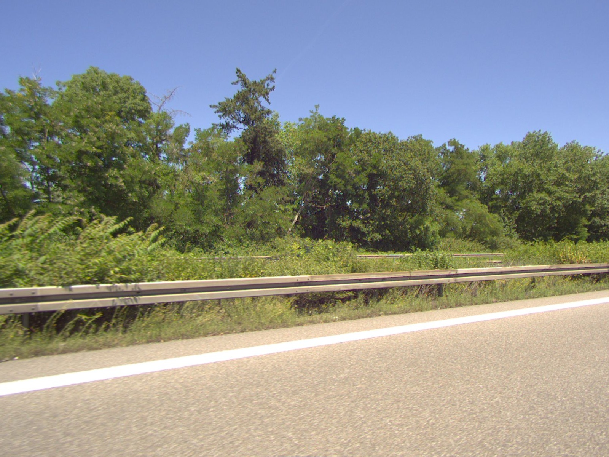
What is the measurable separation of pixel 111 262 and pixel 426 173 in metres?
37.5

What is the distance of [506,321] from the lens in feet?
20.8

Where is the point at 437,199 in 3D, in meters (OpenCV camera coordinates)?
(16.53, -3.46, 46.41)

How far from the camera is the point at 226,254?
7378mm

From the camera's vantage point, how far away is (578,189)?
57.8 m

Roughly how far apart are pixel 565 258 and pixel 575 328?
751cm

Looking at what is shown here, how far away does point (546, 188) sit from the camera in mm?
58731

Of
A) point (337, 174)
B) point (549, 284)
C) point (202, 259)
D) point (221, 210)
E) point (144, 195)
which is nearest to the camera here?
point (202, 259)

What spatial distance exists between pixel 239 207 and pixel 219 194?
13.1 ft

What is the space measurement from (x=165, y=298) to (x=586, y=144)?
8732 centimetres

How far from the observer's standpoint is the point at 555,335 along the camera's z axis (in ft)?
18.4

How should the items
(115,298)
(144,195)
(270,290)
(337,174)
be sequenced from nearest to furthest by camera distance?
(115,298)
(270,290)
(144,195)
(337,174)

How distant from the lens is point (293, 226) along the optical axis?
39.7 metres

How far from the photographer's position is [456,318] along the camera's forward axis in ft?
21.5

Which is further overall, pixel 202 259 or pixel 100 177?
pixel 100 177

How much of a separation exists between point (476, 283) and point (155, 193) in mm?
26054

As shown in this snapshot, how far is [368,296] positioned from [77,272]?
558 centimetres

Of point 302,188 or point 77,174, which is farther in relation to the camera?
point 302,188

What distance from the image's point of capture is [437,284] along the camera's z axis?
909 centimetres

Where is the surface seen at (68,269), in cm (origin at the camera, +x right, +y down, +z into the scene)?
(-317, 53, 505)

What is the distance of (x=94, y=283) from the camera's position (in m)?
5.04

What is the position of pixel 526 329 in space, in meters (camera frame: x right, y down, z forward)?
(3.50, 1.53, 5.86)

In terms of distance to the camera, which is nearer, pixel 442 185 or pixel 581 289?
pixel 581 289
